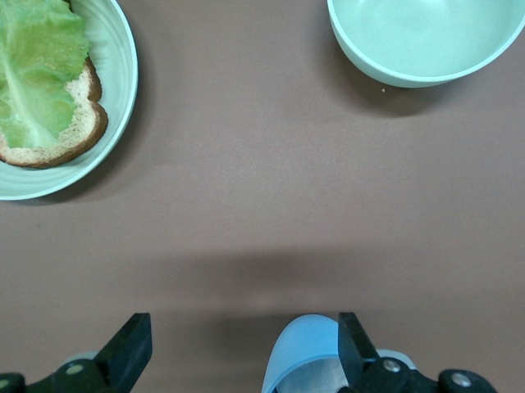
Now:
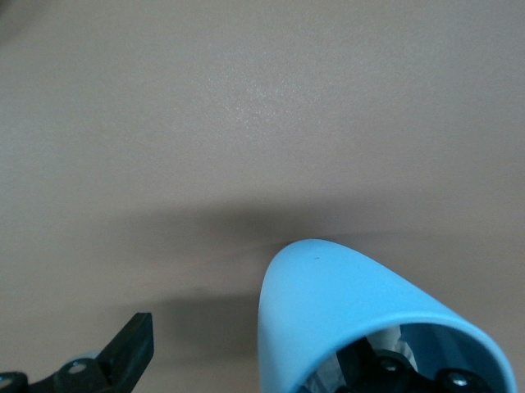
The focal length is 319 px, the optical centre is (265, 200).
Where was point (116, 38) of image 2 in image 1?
[189, 196]
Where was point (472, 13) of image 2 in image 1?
[431, 201]
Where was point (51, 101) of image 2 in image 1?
[138, 233]
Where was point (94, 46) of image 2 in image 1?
[174, 200]
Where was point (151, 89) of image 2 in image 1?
[209, 232]
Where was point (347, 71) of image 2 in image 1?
[345, 232]
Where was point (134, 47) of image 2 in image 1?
[200, 203]
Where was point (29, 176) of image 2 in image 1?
[114, 283]
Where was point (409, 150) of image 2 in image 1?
[387, 290]
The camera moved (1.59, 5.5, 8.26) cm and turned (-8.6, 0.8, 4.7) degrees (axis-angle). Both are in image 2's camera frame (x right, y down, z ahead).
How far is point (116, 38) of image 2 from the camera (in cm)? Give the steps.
Same point in image 1: (189, 196)
Lens distortion: small
Without the rotation = (189, 196) rotated by (8.6, -0.8, -4.7) degrees = (181, 154)
Parallax in y = 154 - 38 = 116 px
Pixels from centre = 154 - 200 = -46 px
Depth = (focal length × move down - pixels from centre × move ahead) / parallax = (319 × 5.5 - (-46) × 8.26) / 116 = (1754.5 - (-379.96)) / 116 = 2134.46 / 116 = 18.4 cm
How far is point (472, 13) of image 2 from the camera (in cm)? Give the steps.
Same point in image 1: (431, 201)
Lens distortion: small
Without the rotation = (431, 201) rotated by (8.6, -0.8, -4.7) degrees = (425, 139)
Parallax in y = 139 - 13 = 126 px
Pixels from centre = 139 - 200 = -61 px
Depth = (focal length × move down - pixels from centre × move ahead) / parallax = (319 × 5.5 - (-61) × 8.26) / 126 = (1754.5 - (-503.86)) / 126 = 2258.36 / 126 = 17.9 cm
